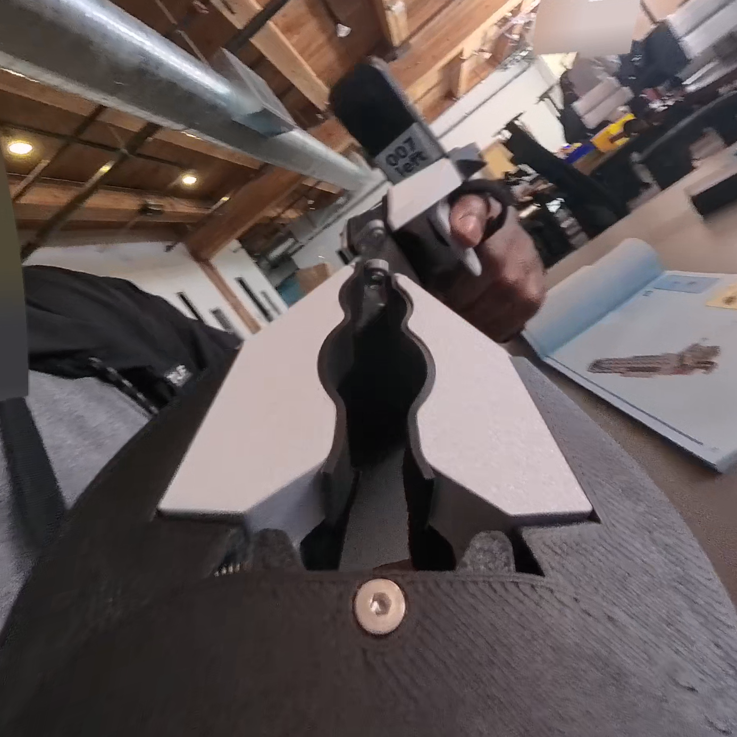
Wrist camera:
Query: Tell me how far into the scene the open instruction booklet near (699, 360) sits, measured from the camera.
A: 121 millimetres
B: 233 millimetres
C: 867 millimetres
D: 450 millimetres
Result: B
Query: Roughly how far is the surface at (79, 361) from the open instruction booklet near (699, 360) in the actual scene?
A: 66 millimetres
B: 218 millimetres
C: 120 millimetres
D: 397 millimetres
Result: D
Query: Tell me the distance between the surface at (412, 566) and the surface at (228, 142).
A: 3716 millimetres
B: 8161 millimetres
Result: A
Query: Which has the larger depth value, the surface at (401, 308) or the surface at (412, 566)?
A: the surface at (412, 566)
B: the surface at (401, 308)
Result: A
Query: Range to the surface at (491, 191)?
A: 117 millimetres
B: 212 millimetres
Result: B
Query: Distance between the surface at (491, 191) and the surface at (401, 308) please
A: 133 millimetres
B: 255 millimetres
Result: A
